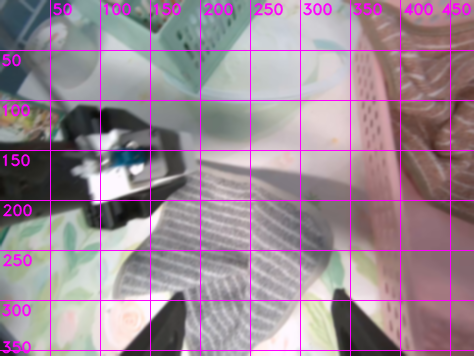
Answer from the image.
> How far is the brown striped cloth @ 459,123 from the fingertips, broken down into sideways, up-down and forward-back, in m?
right: 0.19 metres, then up: 0.05 metres, then forward: 0.13 metres
